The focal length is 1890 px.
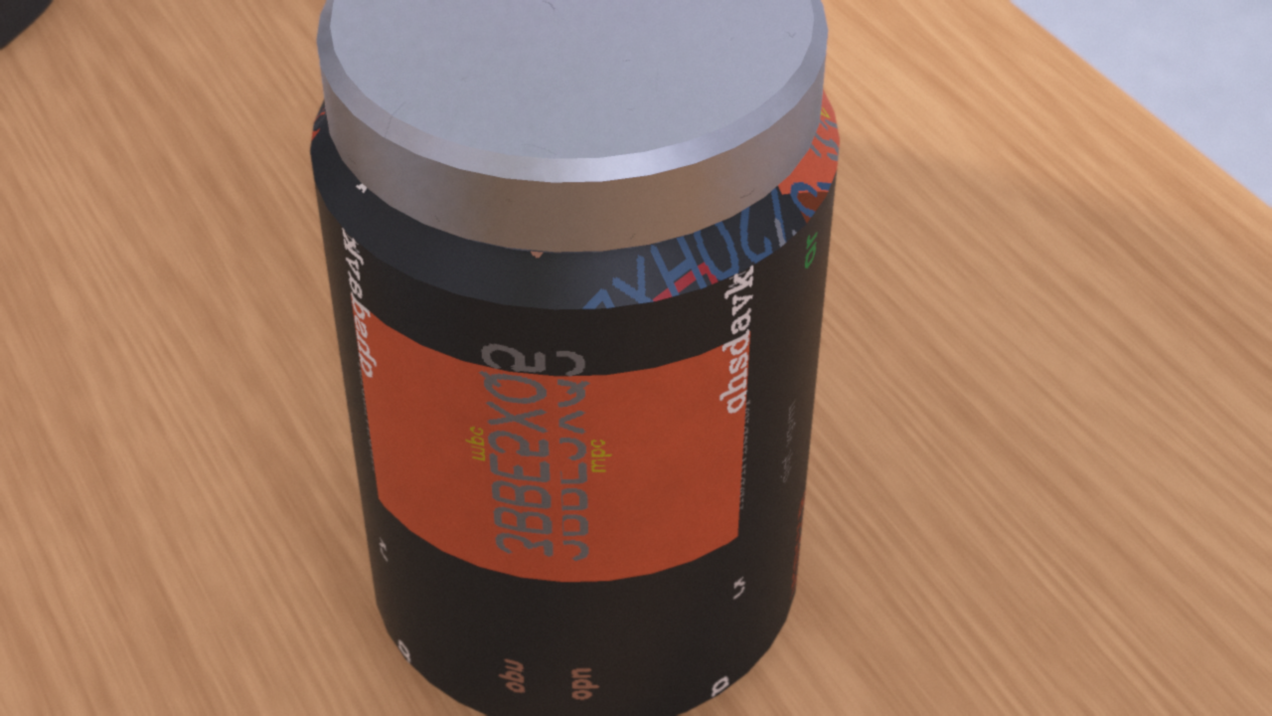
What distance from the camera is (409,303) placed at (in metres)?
0.24

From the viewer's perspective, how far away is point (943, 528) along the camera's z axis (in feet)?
1.11

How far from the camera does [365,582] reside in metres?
0.33

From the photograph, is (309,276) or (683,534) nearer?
(683,534)

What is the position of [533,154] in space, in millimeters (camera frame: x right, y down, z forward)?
(-12, -24, 227)

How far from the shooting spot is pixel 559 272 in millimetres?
237

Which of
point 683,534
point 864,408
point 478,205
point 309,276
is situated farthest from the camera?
point 309,276

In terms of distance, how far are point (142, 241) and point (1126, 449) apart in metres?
0.20

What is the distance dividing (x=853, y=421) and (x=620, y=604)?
0.309 ft

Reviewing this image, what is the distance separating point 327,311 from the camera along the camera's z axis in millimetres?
380

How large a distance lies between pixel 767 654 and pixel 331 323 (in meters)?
0.12

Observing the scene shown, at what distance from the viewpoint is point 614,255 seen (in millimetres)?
237

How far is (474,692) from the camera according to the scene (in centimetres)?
30.0

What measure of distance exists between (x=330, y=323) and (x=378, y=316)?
128 millimetres

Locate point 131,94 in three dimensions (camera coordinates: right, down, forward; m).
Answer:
(-0.116, -0.060, 0.433)

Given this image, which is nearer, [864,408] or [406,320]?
[406,320]

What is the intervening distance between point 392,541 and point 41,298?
0.431ft

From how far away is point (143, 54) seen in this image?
44.4 cm

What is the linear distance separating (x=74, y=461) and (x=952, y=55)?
8.73 inches

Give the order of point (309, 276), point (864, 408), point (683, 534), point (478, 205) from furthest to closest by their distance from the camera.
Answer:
point (309, 276)
point (864, 408)
point (683, 534)
point (478, 205)

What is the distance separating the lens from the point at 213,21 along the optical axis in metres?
0.45

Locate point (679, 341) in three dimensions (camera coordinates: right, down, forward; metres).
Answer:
(0.006, -0.002, 0.245)
